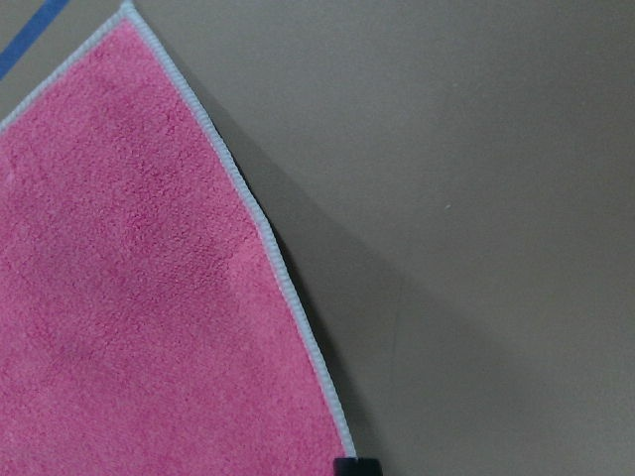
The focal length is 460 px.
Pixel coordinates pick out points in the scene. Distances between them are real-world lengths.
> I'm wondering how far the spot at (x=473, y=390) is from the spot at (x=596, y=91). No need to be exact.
13 centimetres
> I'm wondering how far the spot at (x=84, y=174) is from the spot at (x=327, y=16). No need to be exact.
14 centimetres
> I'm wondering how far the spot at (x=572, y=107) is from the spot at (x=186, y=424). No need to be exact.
22 centimetres
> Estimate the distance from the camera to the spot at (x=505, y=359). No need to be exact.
20 centimetres
